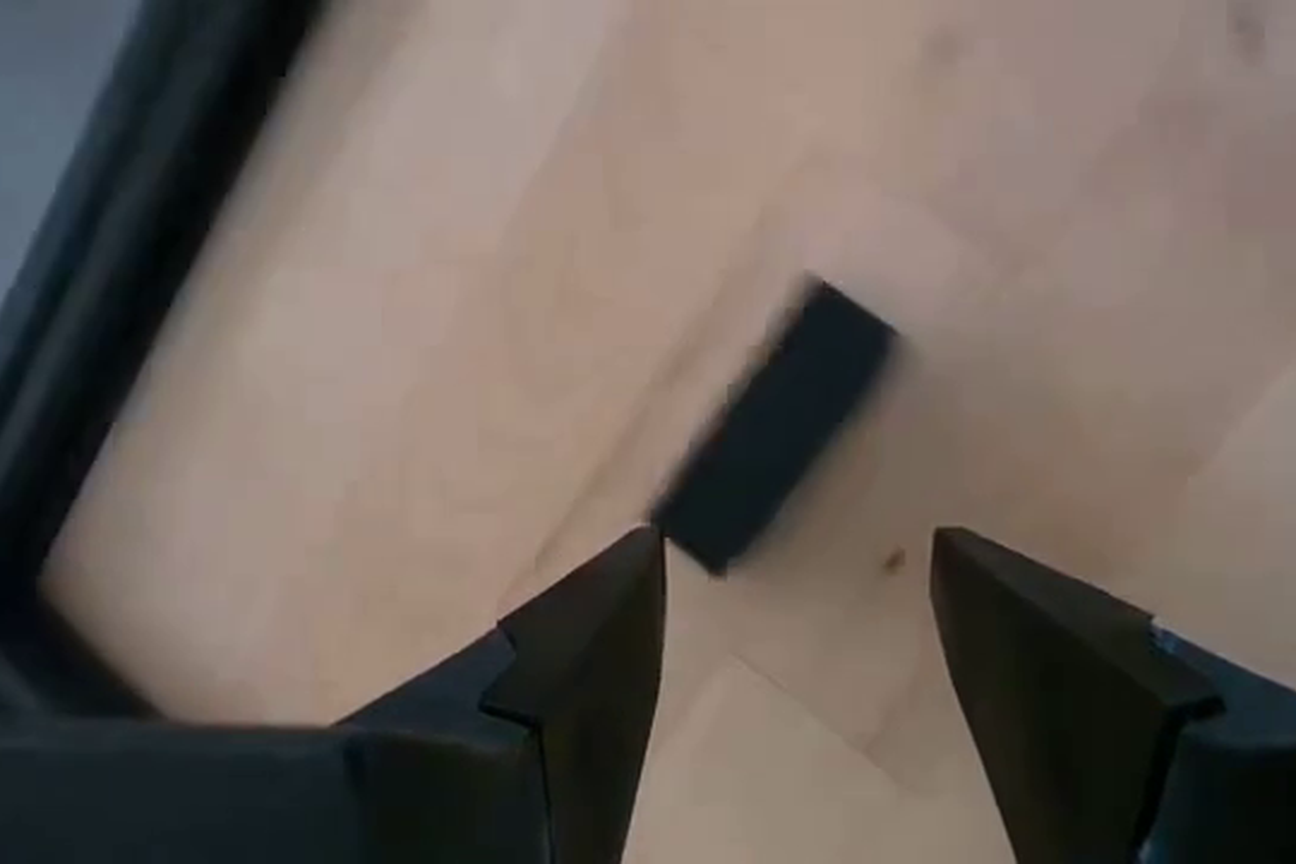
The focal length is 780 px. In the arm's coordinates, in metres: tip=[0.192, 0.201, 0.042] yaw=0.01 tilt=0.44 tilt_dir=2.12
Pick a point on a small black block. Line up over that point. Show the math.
Small black block: at (776, 428)
Going straight down, the gripper lands at: (842, 541)
Gap right in the picture ≈ -0.010 m
Gap up in the picture ≈ 0.022 m
Picture right, in the arm's axes = (cos(yaw), sin(yaw)) = (cos(0.01), sin(0.01)) = (1.000, 0.010)
Picture up, in the arm's axes = (-sin(yaw), cos(yaw)) = (-0.010, 1.000)
Move = gap right × picture right + gap up × picture up = -0.010 × (1.000, 0.010) + 0.022 × (-0.010, 1.000) = (-0.010, 0.022) m
New position = tip + move = (0.192, 0.201) + (-0.010, 0.022) = (0.182, 0.223) m
Distance to move = √((-0.010)² + 0.022²) = 0.024 m
Lined up before the move (within 0.02 m)? 0.024 ≥ 0.02, so no
